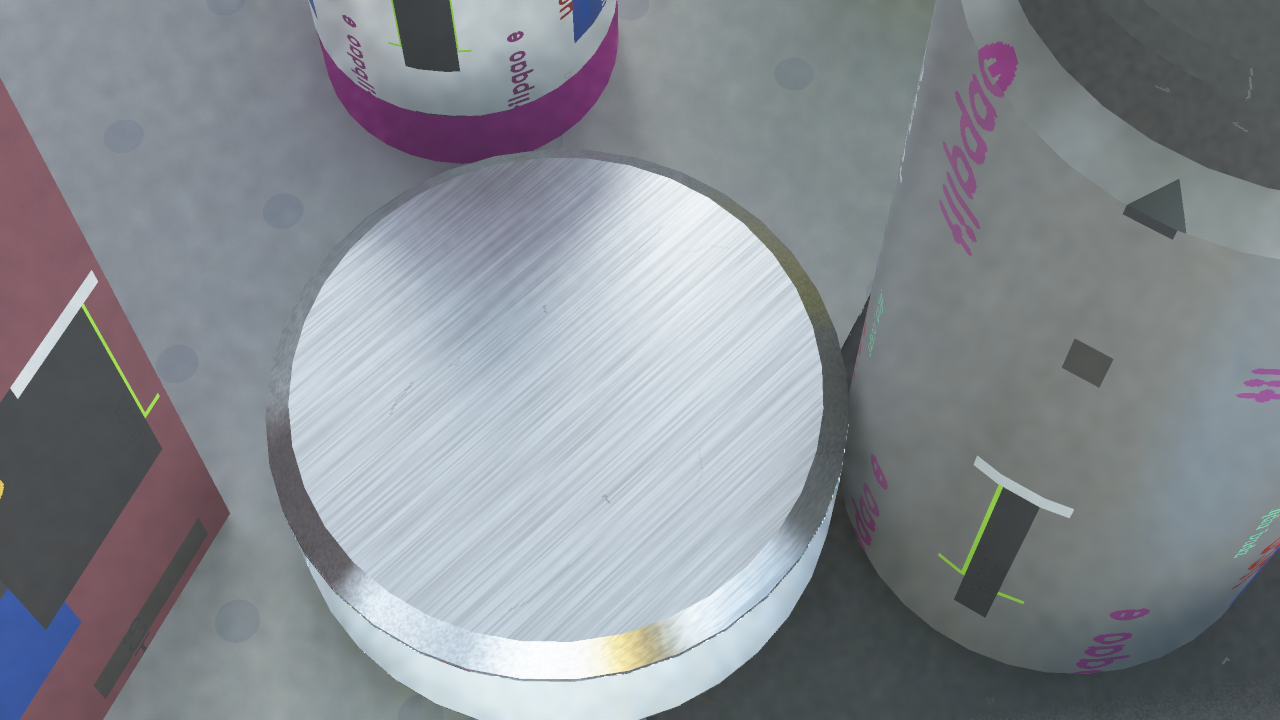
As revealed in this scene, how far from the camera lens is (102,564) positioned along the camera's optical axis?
0.27m

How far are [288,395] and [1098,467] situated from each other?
117mm

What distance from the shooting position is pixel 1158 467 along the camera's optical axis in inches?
8.69

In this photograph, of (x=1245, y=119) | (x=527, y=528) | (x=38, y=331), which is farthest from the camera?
(x=527, y=528)

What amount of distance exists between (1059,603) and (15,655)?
14.0cm

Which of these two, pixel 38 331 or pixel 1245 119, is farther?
pixel 38 331

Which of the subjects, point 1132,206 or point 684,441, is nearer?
point 1132,206

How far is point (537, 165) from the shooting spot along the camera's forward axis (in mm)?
295

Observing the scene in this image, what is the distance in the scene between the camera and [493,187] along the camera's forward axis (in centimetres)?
29.3

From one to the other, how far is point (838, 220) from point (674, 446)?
73 mm

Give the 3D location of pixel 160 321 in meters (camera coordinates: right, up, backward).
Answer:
(-0.080, 0.006, -0.323)

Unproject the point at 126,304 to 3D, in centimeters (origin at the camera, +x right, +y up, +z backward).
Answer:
(-8.6, 0.9, -32.4)

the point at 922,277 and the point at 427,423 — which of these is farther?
the point at 427,423

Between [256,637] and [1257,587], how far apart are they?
15.6cm

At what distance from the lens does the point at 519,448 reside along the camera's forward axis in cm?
27.4

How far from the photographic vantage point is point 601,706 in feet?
0.91

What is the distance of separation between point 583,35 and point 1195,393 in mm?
146

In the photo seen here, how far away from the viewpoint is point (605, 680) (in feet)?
0.87

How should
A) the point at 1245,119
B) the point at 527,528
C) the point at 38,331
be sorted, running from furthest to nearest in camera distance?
the point at 527,528 > the point at 38,331 > the point at 1245,119

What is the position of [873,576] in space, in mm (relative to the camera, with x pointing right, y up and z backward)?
(37, -34, -304)

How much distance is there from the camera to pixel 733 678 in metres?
0.30

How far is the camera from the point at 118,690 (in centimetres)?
29.3
